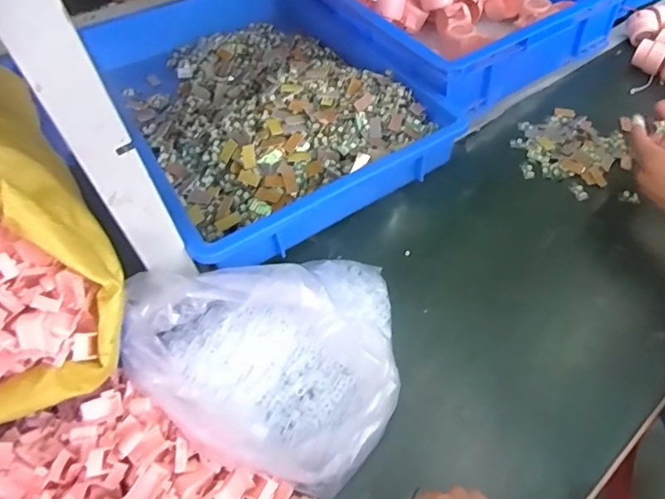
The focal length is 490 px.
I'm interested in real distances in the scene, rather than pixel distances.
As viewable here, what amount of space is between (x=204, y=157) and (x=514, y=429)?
49.8 cm

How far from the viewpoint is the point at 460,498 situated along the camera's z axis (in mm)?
418

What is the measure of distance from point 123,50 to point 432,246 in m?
0.65

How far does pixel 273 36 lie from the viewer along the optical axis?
34.94 inches

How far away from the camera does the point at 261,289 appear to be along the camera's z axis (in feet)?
1.59

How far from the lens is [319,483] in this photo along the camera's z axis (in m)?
0.46

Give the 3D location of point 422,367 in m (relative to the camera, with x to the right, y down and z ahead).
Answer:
(0.099, 0.122, 0.537)

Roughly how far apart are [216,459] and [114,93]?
60.8 centimetres

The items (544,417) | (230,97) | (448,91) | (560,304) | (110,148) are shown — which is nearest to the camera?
(110,148)

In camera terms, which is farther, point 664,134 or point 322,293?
point 664,134

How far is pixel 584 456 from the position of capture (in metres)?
0.45

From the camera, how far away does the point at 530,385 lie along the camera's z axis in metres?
0.51

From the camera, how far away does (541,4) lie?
80.3 centimetres

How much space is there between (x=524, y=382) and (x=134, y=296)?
39.9 centimetres

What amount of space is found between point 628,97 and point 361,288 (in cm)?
56.6

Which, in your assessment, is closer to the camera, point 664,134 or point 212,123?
point 664,134

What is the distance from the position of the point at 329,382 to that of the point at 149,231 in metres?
0.23

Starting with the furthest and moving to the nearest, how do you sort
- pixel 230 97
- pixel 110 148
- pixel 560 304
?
1. pixel 230 97
2. pixel 560 304
3. pixel 110 148

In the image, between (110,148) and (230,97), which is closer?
(110,148)

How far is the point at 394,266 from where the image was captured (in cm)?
60.3

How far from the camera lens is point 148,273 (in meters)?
0.53

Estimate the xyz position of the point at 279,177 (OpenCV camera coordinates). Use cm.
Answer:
(-6.4, -9.6, 64.4)

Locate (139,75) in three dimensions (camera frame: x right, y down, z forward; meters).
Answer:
(-0.325, -0.304, 0.874)
